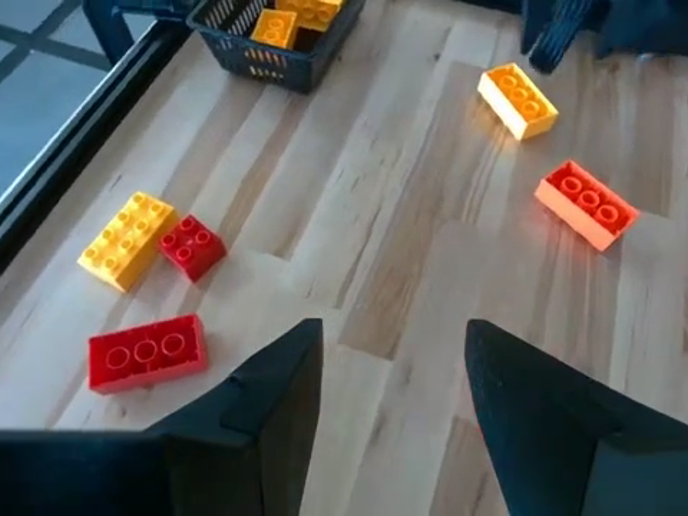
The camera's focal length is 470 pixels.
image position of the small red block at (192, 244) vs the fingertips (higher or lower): Higher
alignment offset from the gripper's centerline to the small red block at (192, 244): 12 cm to the left, then 4 cm down
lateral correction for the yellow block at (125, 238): Left
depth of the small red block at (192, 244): 31 cm
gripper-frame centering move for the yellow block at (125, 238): 17 cm to the left, then 4 cm down
